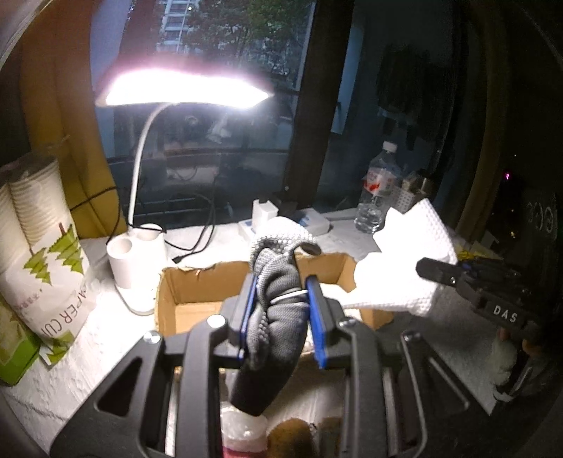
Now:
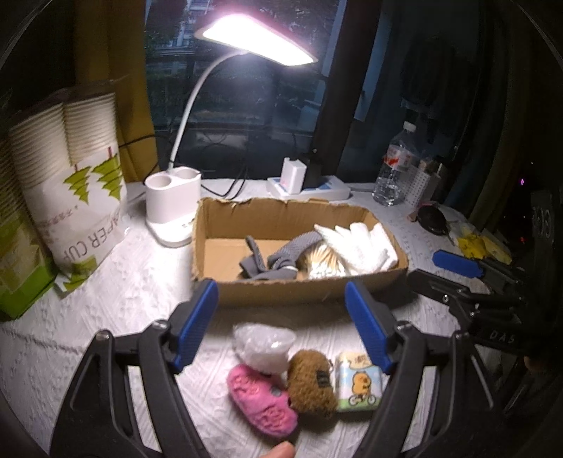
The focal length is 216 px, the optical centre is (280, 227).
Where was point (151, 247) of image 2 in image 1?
[123, 315]
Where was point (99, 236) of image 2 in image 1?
[70, 313]
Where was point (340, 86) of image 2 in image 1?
[312, 108]
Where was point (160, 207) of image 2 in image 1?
[126, 273]
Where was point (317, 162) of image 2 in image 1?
[290, 200]
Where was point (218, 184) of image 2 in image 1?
[187, 234]
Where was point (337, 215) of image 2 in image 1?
[313, 265]
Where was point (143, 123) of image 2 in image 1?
[101, 175]
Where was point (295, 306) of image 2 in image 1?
hidden
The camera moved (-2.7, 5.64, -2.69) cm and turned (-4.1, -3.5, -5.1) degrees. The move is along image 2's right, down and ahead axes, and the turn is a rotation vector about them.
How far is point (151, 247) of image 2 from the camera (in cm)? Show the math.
Same point in image 1: (123, 315)
Lens distortion: too large to triangulate
Estimated depth ≈ 26.1 cm
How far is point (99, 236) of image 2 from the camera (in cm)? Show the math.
Same point in image 1: (70, 313)
Lens distortion: too large to triangulate
Estimated depth ≈ 19.4 cm
